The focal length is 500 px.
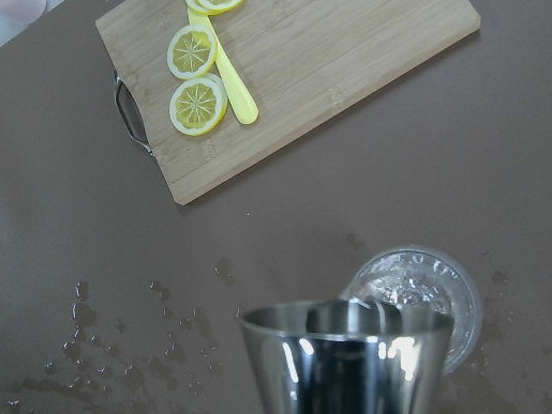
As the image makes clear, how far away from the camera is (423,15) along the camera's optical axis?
0.46 m

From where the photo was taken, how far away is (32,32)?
0.62m

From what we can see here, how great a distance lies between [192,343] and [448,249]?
255mm

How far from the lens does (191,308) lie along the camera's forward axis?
1.598ft

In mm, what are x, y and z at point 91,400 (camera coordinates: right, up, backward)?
(-185, -195, -501)

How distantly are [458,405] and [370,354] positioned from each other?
25.3 centimetres

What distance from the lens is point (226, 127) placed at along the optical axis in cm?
49.2

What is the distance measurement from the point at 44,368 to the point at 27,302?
2.95 inches

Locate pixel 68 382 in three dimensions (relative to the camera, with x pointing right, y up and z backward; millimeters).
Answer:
(-213, -181, -514)

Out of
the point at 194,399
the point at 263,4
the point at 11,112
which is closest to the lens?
the point at 194,399

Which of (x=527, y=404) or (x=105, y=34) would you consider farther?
(x=105, y=34)

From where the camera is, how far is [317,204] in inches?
18.39

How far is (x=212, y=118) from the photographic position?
19.33 inches

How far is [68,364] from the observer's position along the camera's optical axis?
518mm

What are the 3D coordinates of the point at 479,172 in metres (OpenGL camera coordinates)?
(0.177, 0.030, -0.427)

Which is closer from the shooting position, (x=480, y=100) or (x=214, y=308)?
(x=480, y=100)

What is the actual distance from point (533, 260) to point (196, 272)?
1.000 feet

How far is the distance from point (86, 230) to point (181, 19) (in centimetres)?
24.5

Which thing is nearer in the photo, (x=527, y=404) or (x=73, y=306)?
(x=527, y=404)

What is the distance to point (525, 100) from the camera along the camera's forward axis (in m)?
0.43

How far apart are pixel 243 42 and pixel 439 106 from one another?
202mm

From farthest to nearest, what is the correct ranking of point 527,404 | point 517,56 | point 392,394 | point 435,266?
point 517,56
point 527,404
point 435,266
point 392,394

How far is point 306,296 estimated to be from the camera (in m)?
0.45
